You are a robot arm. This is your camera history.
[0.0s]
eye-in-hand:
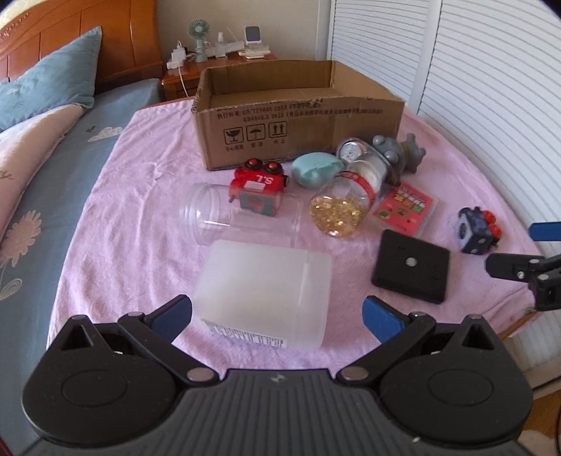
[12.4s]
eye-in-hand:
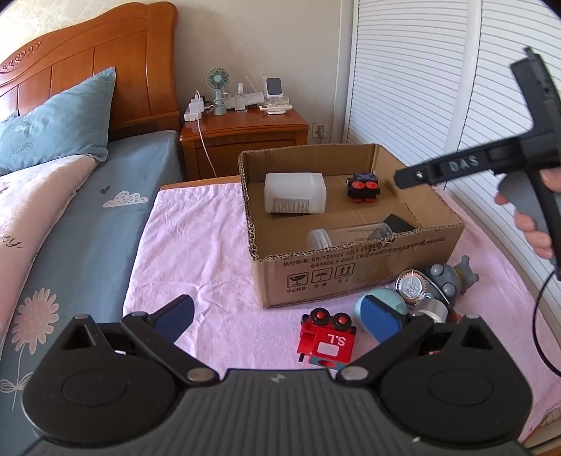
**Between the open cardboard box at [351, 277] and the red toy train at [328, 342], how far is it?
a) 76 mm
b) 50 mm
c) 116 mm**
a) 76 mm

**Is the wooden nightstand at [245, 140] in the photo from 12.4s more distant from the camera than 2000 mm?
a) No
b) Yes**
a) No

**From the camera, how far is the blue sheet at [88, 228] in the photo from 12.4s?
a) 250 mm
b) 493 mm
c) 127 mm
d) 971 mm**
b) 493 mm

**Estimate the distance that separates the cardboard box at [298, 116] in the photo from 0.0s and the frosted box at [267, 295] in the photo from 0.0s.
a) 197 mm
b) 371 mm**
a) 197 mm

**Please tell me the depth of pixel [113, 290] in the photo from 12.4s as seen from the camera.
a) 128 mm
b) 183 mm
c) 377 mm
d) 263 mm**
c) 377 mm

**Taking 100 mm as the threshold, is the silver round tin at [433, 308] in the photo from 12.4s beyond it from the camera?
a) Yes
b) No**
a) Yes

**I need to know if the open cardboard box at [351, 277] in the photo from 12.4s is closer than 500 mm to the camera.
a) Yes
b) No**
a) Yes

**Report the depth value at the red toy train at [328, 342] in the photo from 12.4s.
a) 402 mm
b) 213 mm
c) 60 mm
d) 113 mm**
b) 213 mm

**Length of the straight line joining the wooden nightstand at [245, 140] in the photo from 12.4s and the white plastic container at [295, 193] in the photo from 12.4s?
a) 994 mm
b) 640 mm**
b) 640 mm

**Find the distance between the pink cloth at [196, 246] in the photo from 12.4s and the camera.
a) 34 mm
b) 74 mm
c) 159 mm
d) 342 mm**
d) 342 mm

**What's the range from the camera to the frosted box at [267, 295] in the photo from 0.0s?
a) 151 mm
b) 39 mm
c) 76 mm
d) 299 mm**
a) 151 mm

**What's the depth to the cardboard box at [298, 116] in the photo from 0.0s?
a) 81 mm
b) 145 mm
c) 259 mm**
c) 259 mm

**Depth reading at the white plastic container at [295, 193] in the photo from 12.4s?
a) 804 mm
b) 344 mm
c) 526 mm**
b) 344 mm

